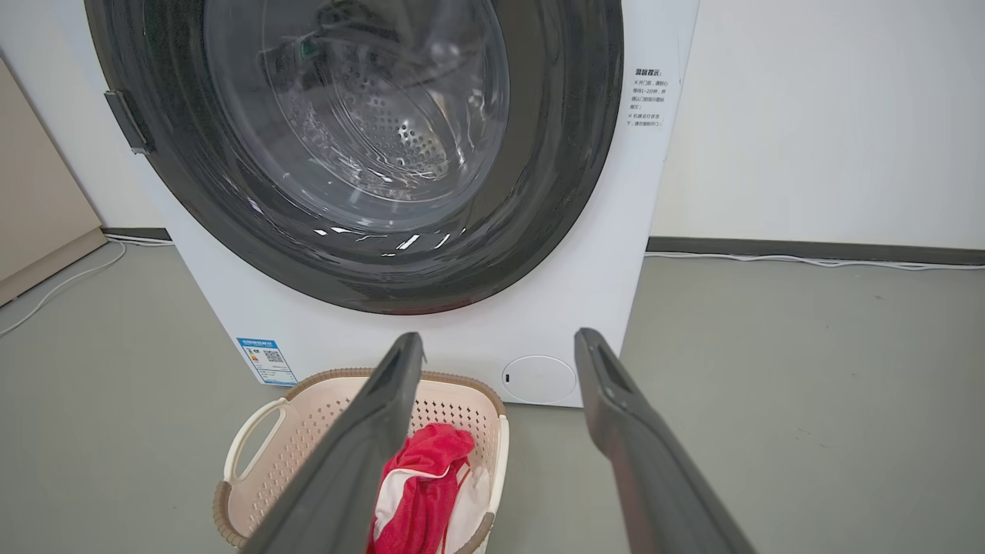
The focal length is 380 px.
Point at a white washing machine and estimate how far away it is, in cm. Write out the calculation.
Pixel: (402, 148)
Opposite edges: (156, 203), (654, 203)
Size in pixels = 654 - 156 = 498 px
True size ≈ 60.9 cm
Depth = focal length * true size / size in pixels = 380 * 60.9 / 498 = 46.5 cm
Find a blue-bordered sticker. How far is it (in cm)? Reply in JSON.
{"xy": [262, 351], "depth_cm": 63.5}
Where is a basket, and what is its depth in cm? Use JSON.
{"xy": [456, 401], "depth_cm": 54.0}
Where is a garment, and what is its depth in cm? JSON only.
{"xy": [425, 472], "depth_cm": 46.2}
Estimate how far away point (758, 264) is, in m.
0.979
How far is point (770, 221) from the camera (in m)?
0.981
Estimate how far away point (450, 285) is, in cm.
48.5
